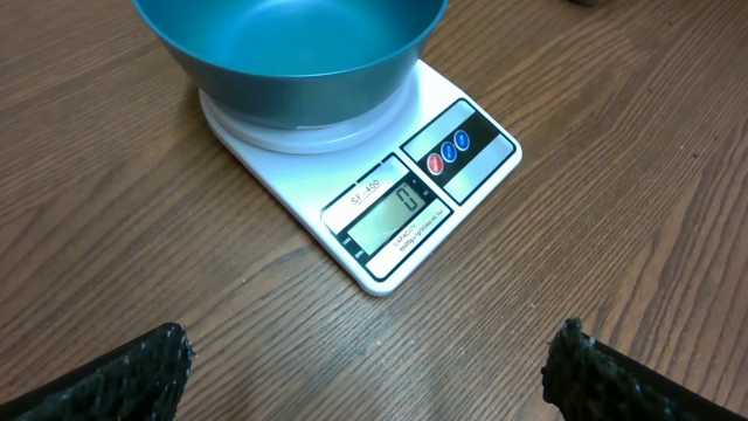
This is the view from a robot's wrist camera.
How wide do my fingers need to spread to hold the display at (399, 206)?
0.8 inches
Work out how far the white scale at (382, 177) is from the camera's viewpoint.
9.4 inches
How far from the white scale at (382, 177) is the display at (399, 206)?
0.8 inches
